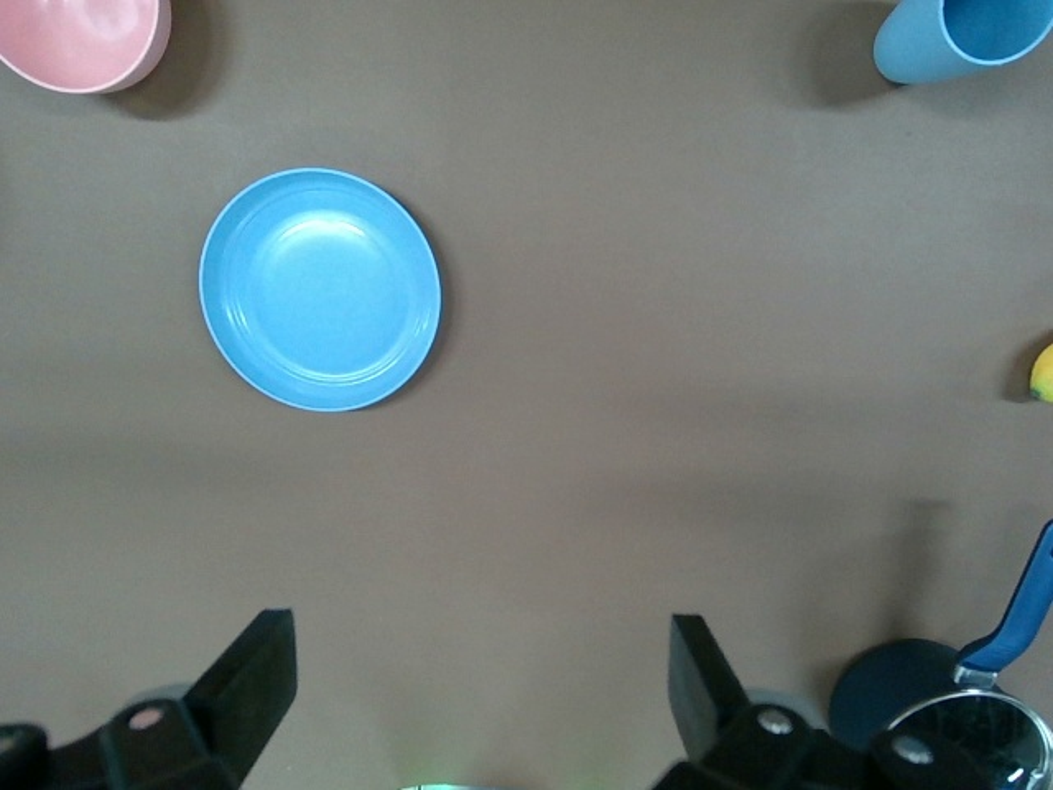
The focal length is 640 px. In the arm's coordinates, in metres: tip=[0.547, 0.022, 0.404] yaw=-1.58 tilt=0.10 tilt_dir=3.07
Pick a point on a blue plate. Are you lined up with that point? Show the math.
Blue plate: at (320, 272)
Going straight down, the gripper lands at: (516, 368)
Error right in the image: about -0.163 m
Error up in the image: about 0.085 m
Image right, in the arm's axes = (cos(yaw), sin(yaw)) = (cos(-1.58), sin(-1.58)) = (-0.009, -1.000)
Image up, in the arm's axes = (-sin(yaw), cos(yaw)) = (1.000, -0.009)
Move = error right * image right + error up * image up = -0.163 * (-0.009, -1.000) + 0.085 * (1.000, -0.009) = (0.086, 0.162) m
Goal = tip + move = (0.547, 0.022) + (0.086, 0.162) = (0.633, 0.184) m
Distance to move = sqrt(0.086^2 + 0.162^2) = 0.183 m
Lined up (within 0.02 m)? 0.183 >= 0.02, so no
